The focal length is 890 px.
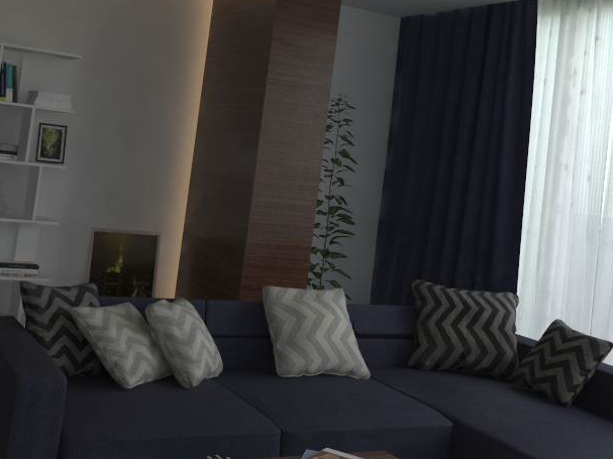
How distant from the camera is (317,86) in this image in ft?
18.2

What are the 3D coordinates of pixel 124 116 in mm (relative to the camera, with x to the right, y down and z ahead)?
(-1262, -782, 6164)

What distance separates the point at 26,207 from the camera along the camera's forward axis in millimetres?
5837

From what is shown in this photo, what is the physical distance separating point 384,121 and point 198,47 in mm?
1627

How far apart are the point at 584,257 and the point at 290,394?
229 centimetres

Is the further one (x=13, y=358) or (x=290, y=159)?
(x=290, y=159)

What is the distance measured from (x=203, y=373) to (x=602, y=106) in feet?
9.56

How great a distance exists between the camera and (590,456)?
11.8 feet

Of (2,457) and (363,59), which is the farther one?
(363,59)

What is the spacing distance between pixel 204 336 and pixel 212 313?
312mm

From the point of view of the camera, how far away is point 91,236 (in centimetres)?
615

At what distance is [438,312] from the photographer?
4825 mm

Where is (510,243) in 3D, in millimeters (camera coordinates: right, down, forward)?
(1319, 89, 5817)

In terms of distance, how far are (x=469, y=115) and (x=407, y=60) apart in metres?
0.92

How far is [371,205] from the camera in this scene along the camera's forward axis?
279 inches

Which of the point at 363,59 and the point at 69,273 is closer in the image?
the point at 69,273

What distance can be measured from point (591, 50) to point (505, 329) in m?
1.82

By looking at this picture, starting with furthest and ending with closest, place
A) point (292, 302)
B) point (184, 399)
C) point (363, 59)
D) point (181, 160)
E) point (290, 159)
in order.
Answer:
point (363, 59) → point (181, 160) → point (290, 159) → point (292, 302) → point (184, 399)

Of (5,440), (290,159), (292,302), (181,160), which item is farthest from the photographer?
(181,160)

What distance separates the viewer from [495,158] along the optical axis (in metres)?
5.97

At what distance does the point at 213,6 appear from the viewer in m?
6.21

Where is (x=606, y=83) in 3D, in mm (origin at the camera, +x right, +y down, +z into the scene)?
(1782, -863, 5206)

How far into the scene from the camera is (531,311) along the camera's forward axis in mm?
5761
